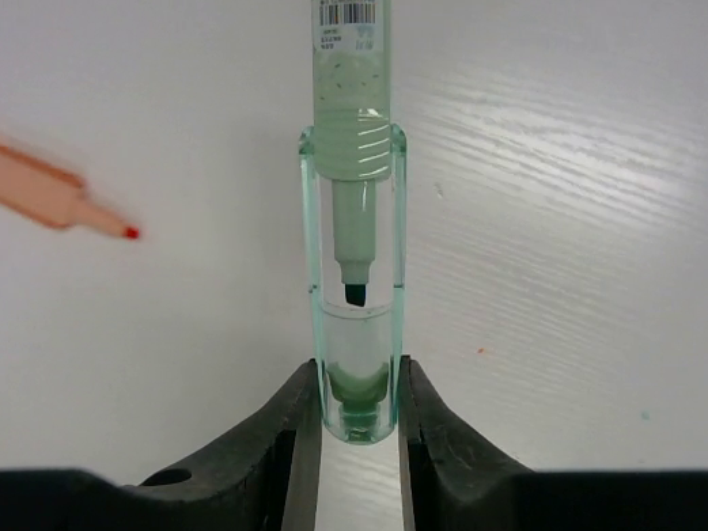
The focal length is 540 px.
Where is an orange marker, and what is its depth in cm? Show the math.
Position in the image: (46, 193)
Edges: (26, 215), (47, 165)
Size in the image = sqrt((47 - 26)^2 + (215 - 165)^2) = 54 px
Actual size ≈ 2.5 cm
Depth = focal length * actual size / size in the image = 540 * 2.5 / 54 = 25.0 cm
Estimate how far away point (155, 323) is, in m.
0.26
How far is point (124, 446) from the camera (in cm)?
26.6
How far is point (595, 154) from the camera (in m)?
0.24
